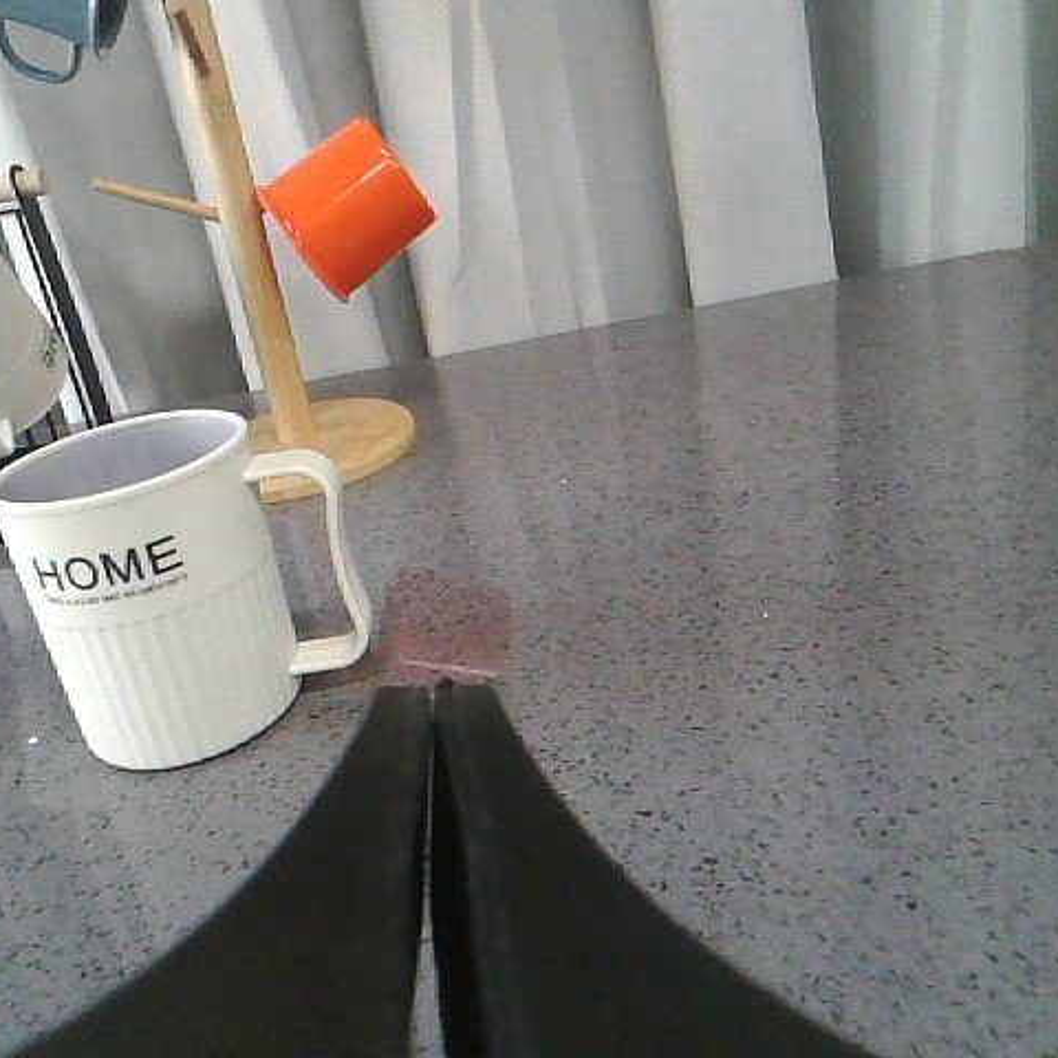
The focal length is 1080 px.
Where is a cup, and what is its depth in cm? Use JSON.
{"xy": [133, 527], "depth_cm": 31.4}
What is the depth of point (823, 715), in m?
0.31
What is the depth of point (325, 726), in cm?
35.7
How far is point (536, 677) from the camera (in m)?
0.36
